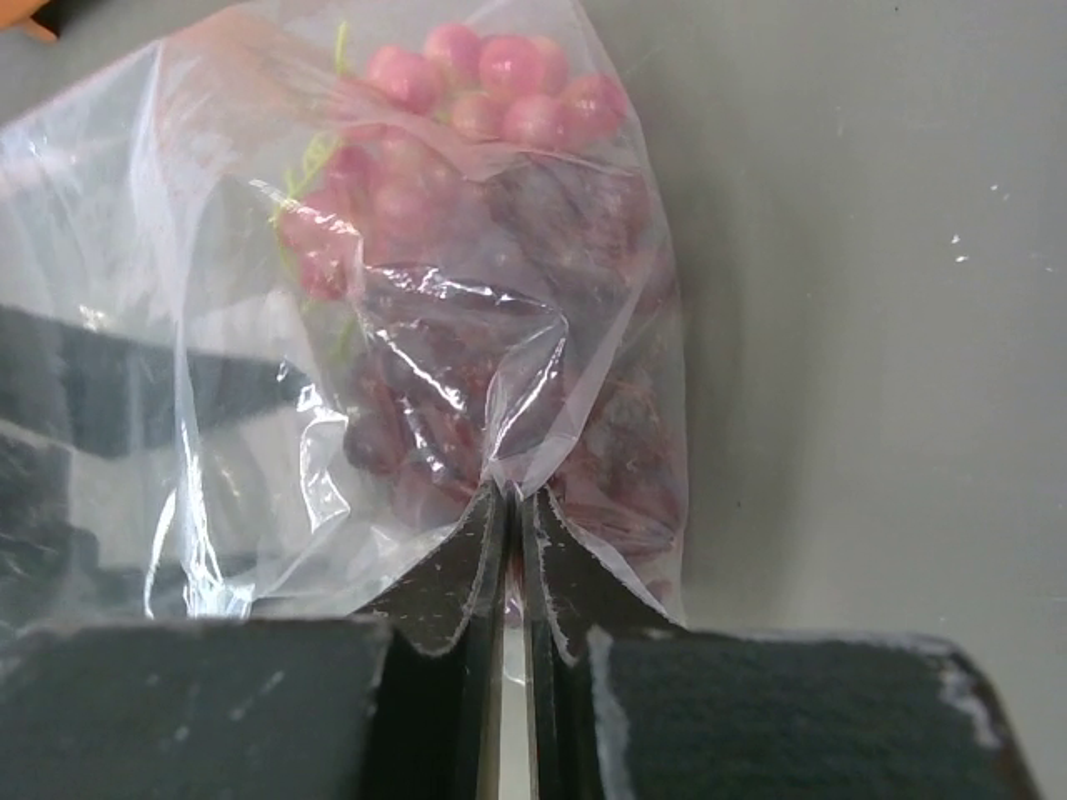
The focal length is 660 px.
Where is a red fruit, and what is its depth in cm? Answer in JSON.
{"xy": [536, 120], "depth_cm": 19.9}
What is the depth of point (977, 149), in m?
0.166
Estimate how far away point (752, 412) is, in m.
0.191
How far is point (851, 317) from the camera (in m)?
0.179
